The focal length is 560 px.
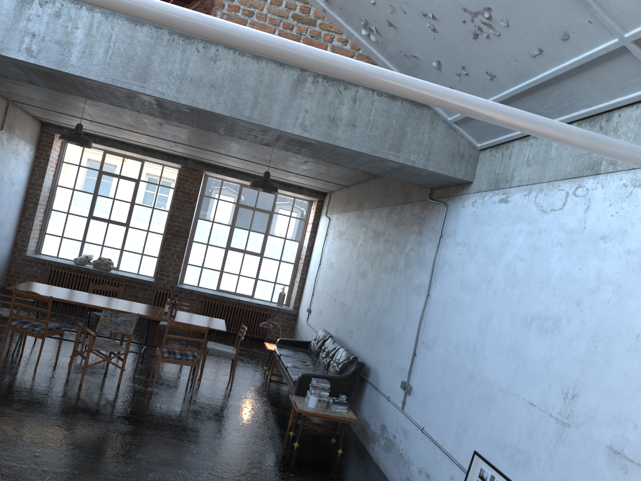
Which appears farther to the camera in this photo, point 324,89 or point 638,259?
point 324,89

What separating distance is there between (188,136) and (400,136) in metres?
5.47

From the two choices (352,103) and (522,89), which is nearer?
(522,89)

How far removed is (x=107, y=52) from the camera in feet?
17.0

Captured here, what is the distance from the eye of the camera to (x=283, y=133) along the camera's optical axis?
561 centimetres

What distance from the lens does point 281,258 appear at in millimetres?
14682

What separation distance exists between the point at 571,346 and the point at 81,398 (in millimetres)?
5504

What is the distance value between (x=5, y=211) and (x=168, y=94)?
328 inches

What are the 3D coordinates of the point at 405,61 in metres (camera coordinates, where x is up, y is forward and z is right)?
(1.74, 5.40, 0.83)

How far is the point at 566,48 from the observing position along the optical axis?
377cm

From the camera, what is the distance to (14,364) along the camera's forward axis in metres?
7.33

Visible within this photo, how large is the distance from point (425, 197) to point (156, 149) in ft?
26.3

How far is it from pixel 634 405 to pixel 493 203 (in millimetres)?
2542

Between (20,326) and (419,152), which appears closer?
(419,152)

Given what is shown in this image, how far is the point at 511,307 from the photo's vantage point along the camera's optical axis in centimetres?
467

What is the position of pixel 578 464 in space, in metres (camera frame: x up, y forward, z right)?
(-1.41, 3.51, 1.63)

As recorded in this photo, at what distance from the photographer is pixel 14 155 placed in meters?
11.5

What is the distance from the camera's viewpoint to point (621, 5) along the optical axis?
10.4 ft

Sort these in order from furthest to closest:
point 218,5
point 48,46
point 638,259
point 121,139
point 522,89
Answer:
1. point 121,139
2. point 218,5
3. point 48,46
4. point 522,89
5. point 638,259

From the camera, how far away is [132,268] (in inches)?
550

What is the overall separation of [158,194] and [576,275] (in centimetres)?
1183

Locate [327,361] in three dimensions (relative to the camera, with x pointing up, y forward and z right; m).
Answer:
(-1.86, 8.51, 0.10)

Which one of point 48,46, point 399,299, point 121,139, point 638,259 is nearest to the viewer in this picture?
point 638,259
